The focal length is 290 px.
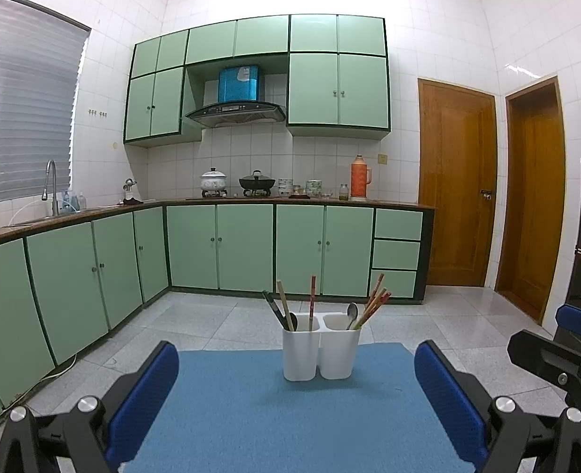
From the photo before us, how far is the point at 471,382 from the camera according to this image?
3.11 inches

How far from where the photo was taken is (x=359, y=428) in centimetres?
38.5

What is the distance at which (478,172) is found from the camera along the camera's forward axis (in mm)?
2360

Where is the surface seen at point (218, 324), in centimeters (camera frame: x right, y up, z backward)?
(-47.6, -56.8, -180.0)

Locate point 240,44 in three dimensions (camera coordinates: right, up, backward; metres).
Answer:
(-0.414, 1.607, -1.996)

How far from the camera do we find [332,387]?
0.499m

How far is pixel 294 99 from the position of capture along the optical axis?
6.700 feet

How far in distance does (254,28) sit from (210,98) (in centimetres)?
84.8

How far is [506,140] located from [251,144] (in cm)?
251.4

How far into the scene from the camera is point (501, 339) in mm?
1471

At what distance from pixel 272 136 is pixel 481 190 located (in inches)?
82.15

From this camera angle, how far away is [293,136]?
253.0 cm

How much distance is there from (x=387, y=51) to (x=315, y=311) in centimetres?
210.7

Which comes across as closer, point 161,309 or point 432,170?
point 161,309

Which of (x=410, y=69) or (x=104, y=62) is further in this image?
(x=410, y=69)

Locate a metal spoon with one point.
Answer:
[352,314]

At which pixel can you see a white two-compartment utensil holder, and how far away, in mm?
[321, 354], 519 mm

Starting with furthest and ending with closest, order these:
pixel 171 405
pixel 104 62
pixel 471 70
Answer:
pixel 471 70, pixel 104 62, pixel 171 405

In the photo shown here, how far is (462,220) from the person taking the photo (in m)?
2.460

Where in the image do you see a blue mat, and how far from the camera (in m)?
(286,446), 0.353 m
